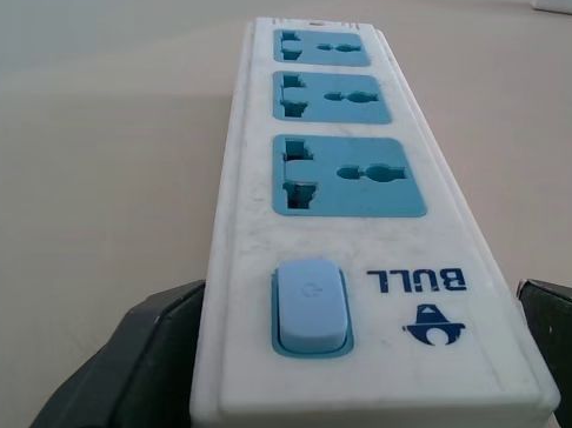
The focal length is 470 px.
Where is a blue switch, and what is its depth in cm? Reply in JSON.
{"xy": [311, 309], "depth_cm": 7.1}
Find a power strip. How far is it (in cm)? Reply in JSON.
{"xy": [367, 354], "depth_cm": 6.9}
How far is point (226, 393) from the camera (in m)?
0.06
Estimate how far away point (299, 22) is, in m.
0.18
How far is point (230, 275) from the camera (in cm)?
8.1
